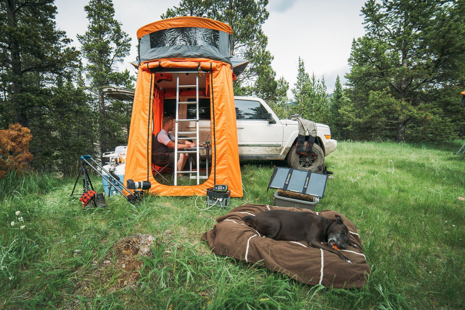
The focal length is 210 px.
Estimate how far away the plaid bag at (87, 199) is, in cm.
304.3
